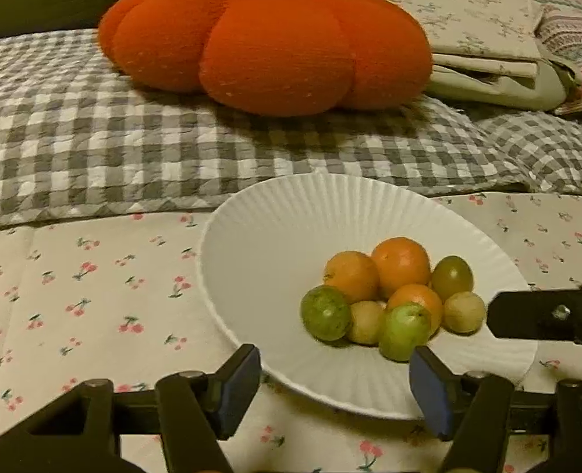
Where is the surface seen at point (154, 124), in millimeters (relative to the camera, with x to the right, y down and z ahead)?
(-118, -96, 352)

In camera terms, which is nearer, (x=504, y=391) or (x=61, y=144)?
(x=504, y=391)

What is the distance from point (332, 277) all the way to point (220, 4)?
263 mm

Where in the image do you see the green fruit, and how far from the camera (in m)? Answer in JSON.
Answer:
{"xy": [404, 323], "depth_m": 0.222}

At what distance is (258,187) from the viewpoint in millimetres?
307

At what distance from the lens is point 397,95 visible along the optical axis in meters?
0.390

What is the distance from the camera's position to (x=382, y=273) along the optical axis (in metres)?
0.272

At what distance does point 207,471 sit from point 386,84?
37.3 cm

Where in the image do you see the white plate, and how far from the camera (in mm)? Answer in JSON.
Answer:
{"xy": [254, 263], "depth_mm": 266}

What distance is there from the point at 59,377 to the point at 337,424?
6.26 inches

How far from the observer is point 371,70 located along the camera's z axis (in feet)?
1.193

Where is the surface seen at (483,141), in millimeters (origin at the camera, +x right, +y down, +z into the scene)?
(222, -112, 462)

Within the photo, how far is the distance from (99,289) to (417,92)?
33.9 cm

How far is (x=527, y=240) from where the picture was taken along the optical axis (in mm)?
377

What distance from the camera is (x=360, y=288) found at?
0.258 meters

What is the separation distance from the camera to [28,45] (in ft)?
1.882

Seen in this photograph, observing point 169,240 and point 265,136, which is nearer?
point 169,240

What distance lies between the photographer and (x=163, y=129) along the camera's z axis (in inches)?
13.85

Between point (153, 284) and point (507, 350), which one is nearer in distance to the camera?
point (507, 350)
